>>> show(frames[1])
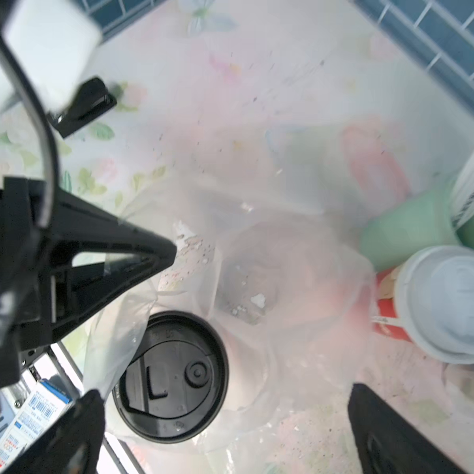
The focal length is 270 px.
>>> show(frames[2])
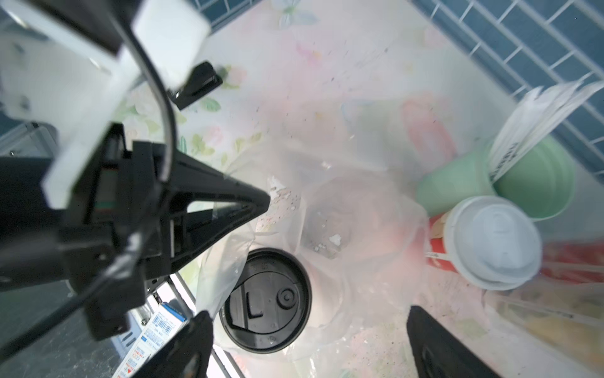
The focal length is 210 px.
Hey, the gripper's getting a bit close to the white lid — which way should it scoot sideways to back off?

left

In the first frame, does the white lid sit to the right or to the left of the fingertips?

right

